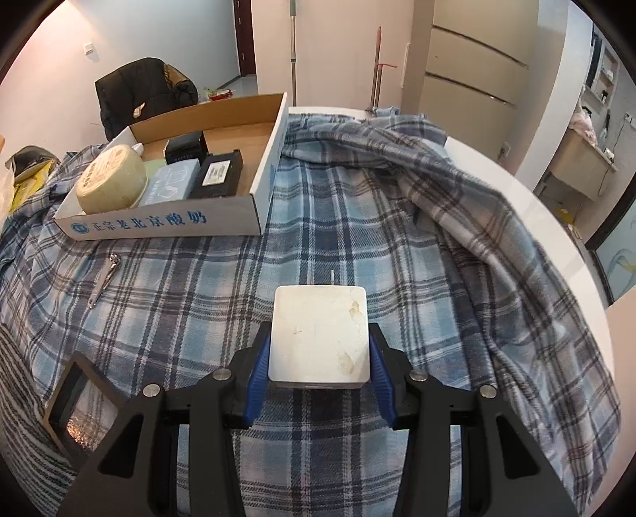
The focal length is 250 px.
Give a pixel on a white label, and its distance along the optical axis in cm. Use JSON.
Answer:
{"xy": [220, 173], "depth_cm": 18.0}

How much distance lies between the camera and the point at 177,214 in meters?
0.14

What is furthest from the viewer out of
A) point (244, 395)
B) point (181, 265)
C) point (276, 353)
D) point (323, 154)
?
point (323, 154)

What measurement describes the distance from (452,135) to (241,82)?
3388 millimetres

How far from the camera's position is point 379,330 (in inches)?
4.28

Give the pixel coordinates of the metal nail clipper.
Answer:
(103,279)

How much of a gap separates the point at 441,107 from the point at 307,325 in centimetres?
121.7

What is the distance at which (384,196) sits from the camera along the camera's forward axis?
189 millimetres

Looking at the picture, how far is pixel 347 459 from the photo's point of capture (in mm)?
91

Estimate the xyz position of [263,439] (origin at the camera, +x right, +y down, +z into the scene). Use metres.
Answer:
(-0.026, 0.086, 0.096)

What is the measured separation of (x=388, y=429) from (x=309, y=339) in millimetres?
63

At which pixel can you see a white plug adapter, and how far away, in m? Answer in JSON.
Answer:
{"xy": [318, 339], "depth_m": 0.105}

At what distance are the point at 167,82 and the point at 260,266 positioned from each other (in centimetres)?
149.4

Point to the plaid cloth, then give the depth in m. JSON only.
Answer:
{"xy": [397, 254], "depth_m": 0.157}

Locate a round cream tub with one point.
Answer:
(112, 184)

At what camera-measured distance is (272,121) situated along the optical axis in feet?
0.84

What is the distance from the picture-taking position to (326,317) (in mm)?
111

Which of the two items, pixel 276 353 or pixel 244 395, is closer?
pixel 244 395

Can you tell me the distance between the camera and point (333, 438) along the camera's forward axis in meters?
0.10

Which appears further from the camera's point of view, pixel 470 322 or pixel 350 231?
pixel 350 231

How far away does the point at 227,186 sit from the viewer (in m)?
0.17

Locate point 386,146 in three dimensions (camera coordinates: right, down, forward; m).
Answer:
(0.052, -0.089, 0.163)
